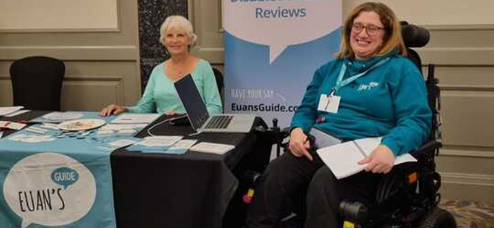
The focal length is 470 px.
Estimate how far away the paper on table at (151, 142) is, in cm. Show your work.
Endpoints: (126, 149), (182, 136)
Physical size ~ 22.1 cm
Size in pixels = sqrt((182 - 126)**2 + (149 - 136)**2) = 57 px
Depth = focal length * physical size / size in pixels = 470 * 22.1 / 57 = 182.2 cm
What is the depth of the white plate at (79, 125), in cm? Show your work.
Endpoints: (57, 126), (106, 122)
Physical size ~ 21.9 cm
Size in pixels = sqrt((106 - 57)**2 + (126 - 122)**2) = 49 px
Depth = focal length * physical size / size in pixels = 470 * 21.9 / 49 = 210.1 cm
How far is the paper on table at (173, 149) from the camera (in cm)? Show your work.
Endpoints: (146, 152), (196, 139)
Physical size ~ 19.3 cm
Size in pixels = sqrt((196 - 146)**2 + (152 - 139)**2) = 52 px
Depth = focal length * physical size / size in pixels = 470 * 19.3 / 52 = 174.4 cm
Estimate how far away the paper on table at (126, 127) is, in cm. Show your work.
Endpoints: (101, 126), (145, 126)
Physical size ~ 19.7 cm
Size in pixels = 145 - 101 = 44 px
Depth = focal length * physical size / size in pixels = 470 * 19.7 / 44 = 210.4 cm
